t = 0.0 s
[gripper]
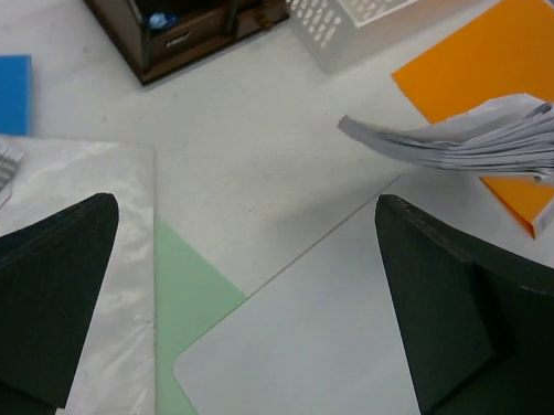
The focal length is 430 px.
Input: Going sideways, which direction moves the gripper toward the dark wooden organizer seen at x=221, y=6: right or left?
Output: left
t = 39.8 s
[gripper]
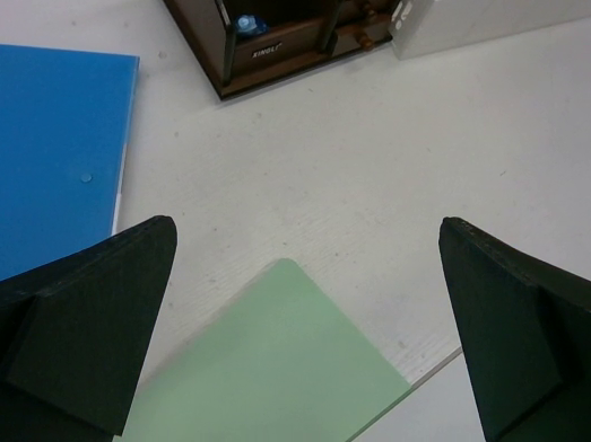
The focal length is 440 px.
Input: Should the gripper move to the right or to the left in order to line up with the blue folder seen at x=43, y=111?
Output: left
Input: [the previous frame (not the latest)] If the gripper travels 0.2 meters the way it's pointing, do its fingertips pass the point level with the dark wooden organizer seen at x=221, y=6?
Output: no
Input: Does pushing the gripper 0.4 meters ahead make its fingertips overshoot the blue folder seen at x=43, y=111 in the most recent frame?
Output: yes
